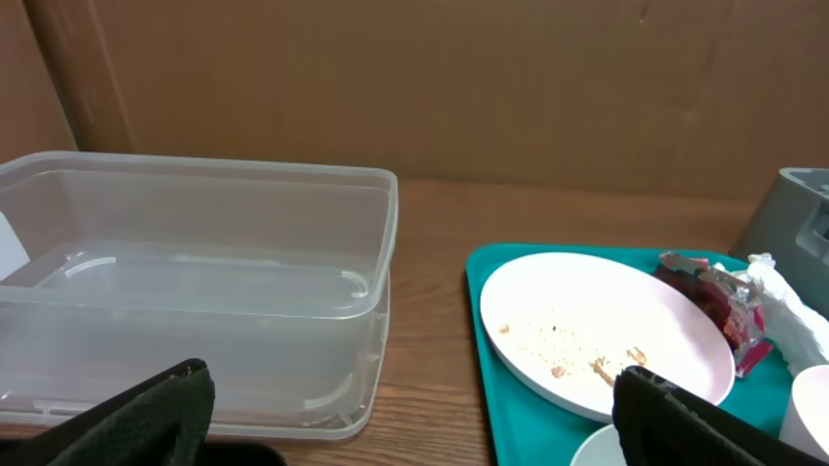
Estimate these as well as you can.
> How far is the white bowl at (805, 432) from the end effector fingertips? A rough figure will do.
It measures 256 millimeters.
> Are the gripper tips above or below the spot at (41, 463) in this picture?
The gripper tips appear above the spot at (41, 463) in the picture.
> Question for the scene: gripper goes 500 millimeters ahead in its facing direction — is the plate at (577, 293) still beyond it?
No
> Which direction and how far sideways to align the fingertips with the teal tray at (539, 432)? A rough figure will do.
Estimate: 79 millimeters right.
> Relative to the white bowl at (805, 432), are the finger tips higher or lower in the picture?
In the picture, the finger tips appear higher than the white bowl at (805, 432).
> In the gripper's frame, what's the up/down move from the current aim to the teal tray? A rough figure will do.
That's 160 millimeters down, gripper frame.
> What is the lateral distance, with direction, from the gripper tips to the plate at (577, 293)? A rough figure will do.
147 millimeters right, roughly.
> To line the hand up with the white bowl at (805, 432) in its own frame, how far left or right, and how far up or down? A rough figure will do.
It's 209 millimeters right and 122 millimeters down.
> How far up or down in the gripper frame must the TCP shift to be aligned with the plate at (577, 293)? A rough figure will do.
You'd move 144 millimeters down.
